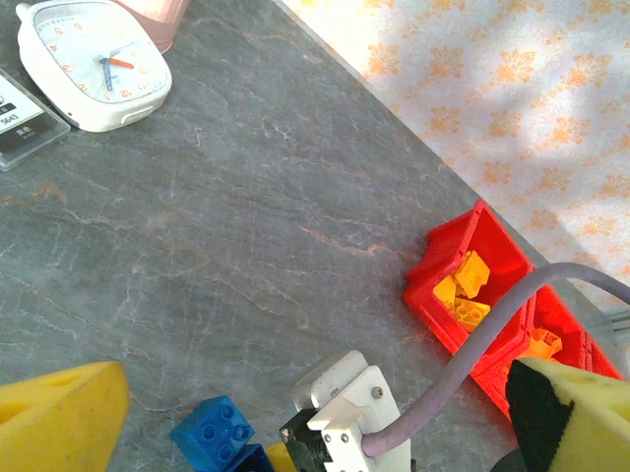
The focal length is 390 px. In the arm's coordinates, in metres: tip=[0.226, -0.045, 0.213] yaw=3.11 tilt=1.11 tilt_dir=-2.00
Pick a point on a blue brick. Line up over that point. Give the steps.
Blue brick: pixel (216, 433)
Where the gripper would land: (116, 425)
Gap right in the image ≈ 0.048 m
Gap up in the image ≈ -0.004 m
Image right, in the arm's axes = (cos(yaw), sin(yaw)) = (cos(3.11), sin(3.11)) = (-1.000, 0.032)
Image up, in the arm's axes = (-sin(yaw), cos(yaw)) = (-0.032, -1.000)
Move = gap right × image right + gap up × image up = 0.048 × (-1.000, 0.032) + (-0.004) × (-0.032, -1.000) = (-0.048, 0.006) m
New position = tip + move = (0.226, -0.045) + (-0.048, 0.006) = (0.178, -0.039) m
Distance to move = √((-0.048)² + 0.006²) = 0.048 m
Already lined up (within 0.02 m)? 0.048 ≥ 0.02, so no
